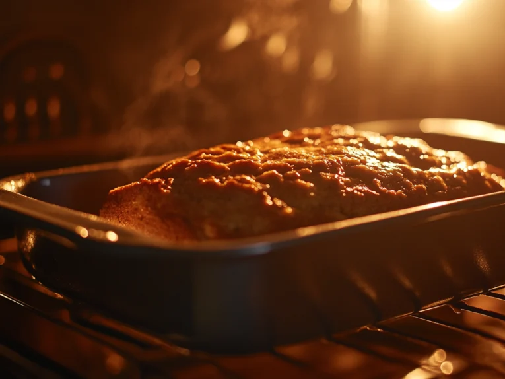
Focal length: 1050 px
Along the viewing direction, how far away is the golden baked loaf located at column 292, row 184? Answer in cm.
51.9 centimeters
